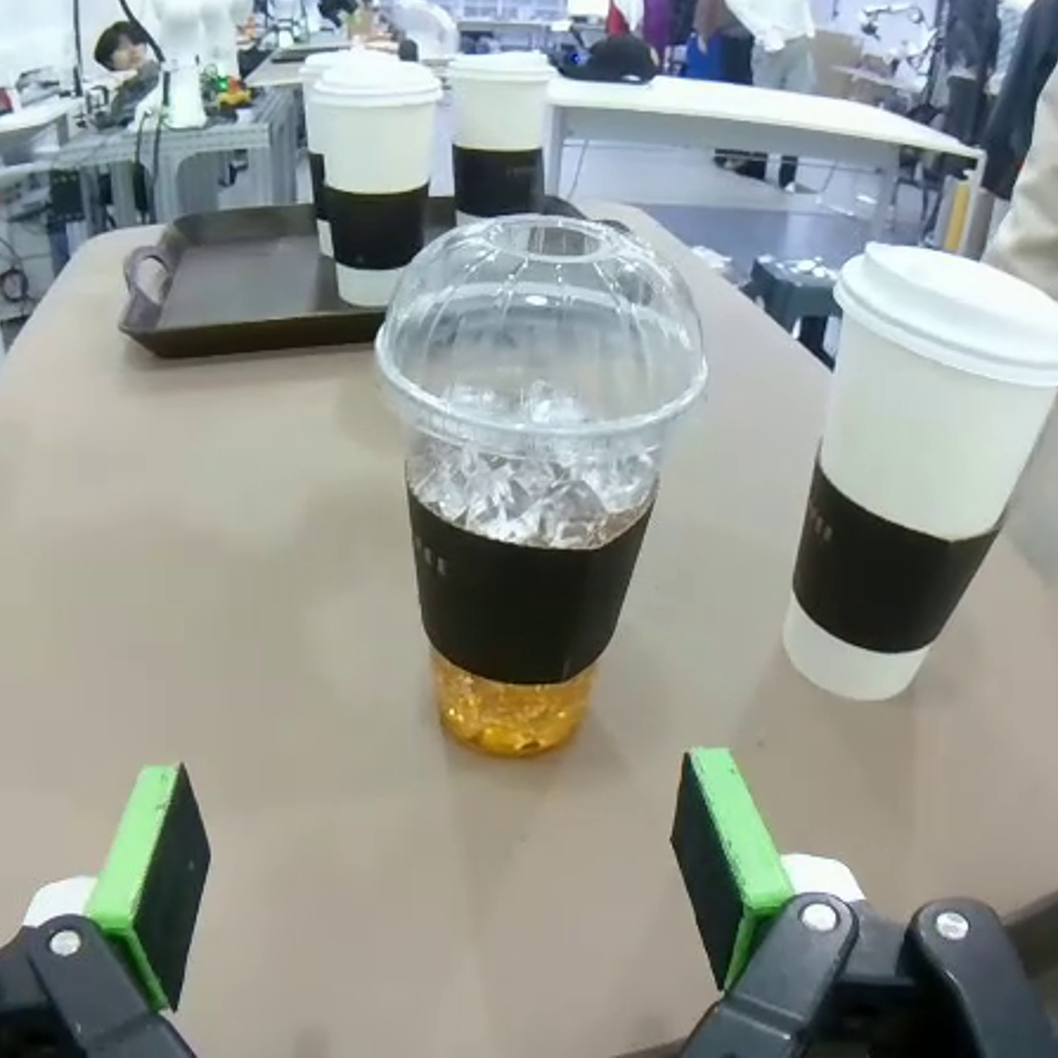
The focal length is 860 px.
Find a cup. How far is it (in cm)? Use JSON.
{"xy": [538, 337], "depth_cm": 20.2}
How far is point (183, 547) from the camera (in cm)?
38.3
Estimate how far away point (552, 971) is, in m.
0.229
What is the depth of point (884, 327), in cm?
24.4
